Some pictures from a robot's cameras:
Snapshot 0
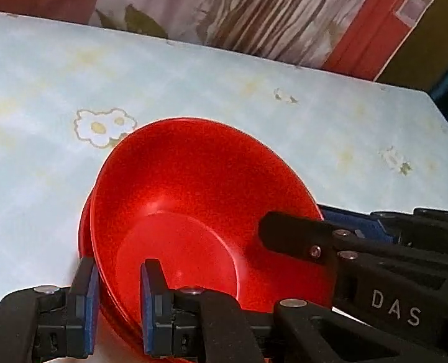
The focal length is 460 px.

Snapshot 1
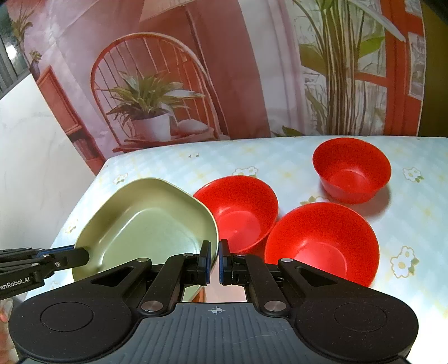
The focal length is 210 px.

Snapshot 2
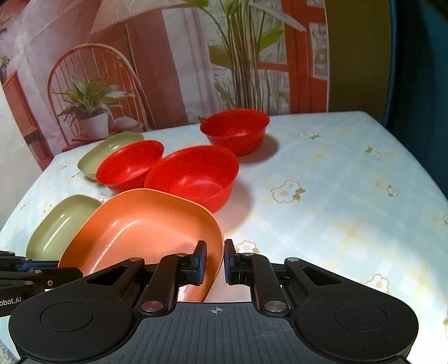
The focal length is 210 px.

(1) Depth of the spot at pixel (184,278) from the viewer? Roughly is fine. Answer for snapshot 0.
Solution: 8 inches.
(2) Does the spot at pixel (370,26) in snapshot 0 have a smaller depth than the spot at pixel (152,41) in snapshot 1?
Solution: No.
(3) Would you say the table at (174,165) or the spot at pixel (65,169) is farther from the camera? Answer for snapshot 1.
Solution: The spot at pixel (65,169).
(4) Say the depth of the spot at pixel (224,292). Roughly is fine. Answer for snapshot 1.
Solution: 9 inches.
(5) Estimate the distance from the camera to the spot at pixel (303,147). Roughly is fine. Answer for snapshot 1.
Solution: 14 inches.
